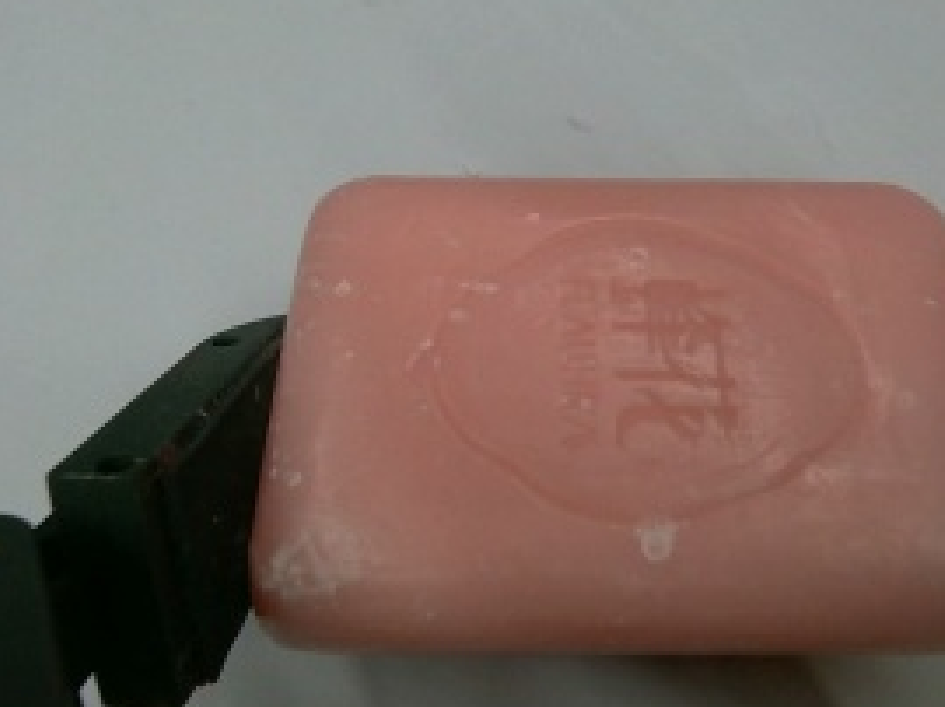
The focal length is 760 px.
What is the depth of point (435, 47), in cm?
15.3
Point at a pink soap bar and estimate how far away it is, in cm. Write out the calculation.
Pixel: (638, 439)
Opposite edges: (644, 183), (644, 649)
Size in the image = 649 - 183 = 466 px
Real size ~ 4.8 cm
Depth = focal length * real size / size in the image = 760 * 4.8 / 466 = 7.8 cm
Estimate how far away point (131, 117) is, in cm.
14.3
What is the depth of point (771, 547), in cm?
6.8
